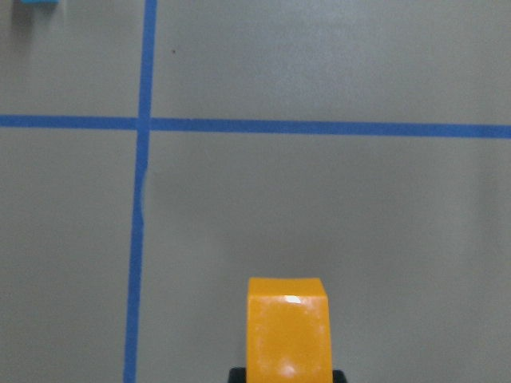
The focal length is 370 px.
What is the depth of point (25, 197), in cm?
28.9
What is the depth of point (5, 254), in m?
0.29
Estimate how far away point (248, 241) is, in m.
0.28
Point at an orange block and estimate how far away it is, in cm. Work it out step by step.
Location: (288, 322)
Edges: (247, 330), (329, 330)
Apparent span = 329 - 247 = 82 px
True span: about 3.3 cm
Depth = focal length * true span / apparent span = 370 * 3.3 / 82 = 14.9 cm
